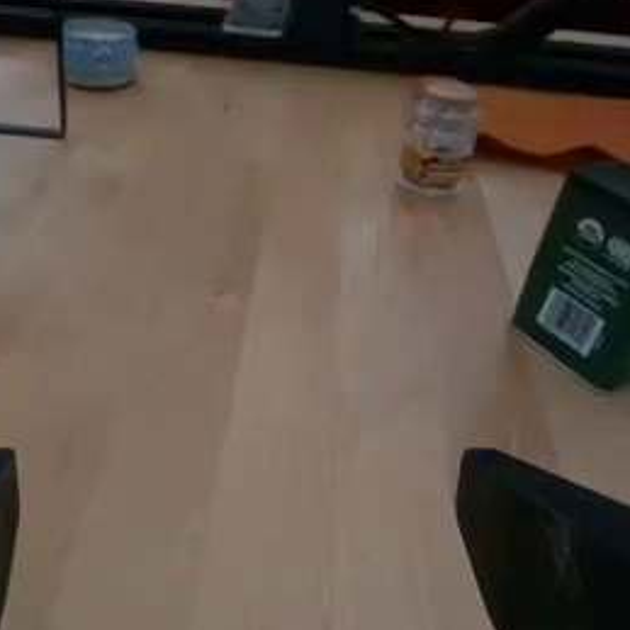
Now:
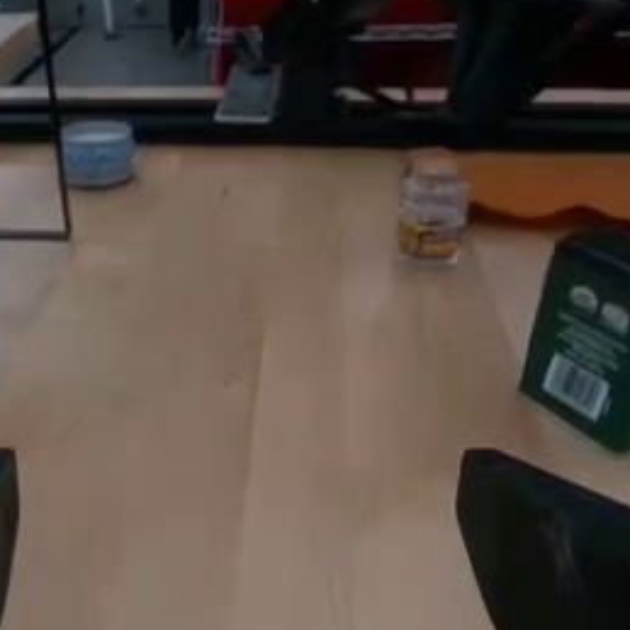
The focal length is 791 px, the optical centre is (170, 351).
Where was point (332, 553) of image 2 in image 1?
[312, 466]
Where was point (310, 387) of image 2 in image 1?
[301, 304]
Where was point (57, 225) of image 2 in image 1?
[52, 122]
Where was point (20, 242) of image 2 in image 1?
[13, 137]
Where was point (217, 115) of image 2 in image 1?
[225, 25]
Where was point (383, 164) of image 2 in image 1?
[392, 89]
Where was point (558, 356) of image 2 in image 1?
[555, 290]
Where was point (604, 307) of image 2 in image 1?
[610, 241]
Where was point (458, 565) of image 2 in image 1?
[437, 487]
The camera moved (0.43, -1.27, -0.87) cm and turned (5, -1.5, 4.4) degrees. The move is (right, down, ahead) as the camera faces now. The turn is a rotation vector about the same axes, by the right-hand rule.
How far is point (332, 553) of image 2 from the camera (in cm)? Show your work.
Same point in image 1: (312, 466)
Lens distortion: small
With the camera's turn undone = (312, 466) rotated by (-5, 1.5, -4.4) degrees = (347, 526)
Disparity in y = 526 − 553 = -27 px
Pixels from centre = 526 − 351 = 175 px
Depth = (focal length × move down − pixels from centre × move ahead) / disparity = (791 × (-1.27) − 175 × (-0.87)) / (-27) = (-1004.57 − (-152.25)) / (-27) = -852.32 / (-27) = 31.6 cm
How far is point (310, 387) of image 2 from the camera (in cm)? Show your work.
Same point in image 1: (301, 304)
Lens distortion: small
With the camera's turn undone = (301, 304) rotated by (-5, 1.5, -4.4) degrees = (321, 362)
Disparity in y = 362 − 387 = -25 px
Pixels from centre = 362 − 351 = 11 px
Depth = (focal length × move down − pixels from centre × move ahead) / disparity = (791 × (-1.27) − 11 × (-0.87)) / (-25) = (-1004.57 − (-9.57)) / (-25) = -995 / (-25) = 39.8 cm
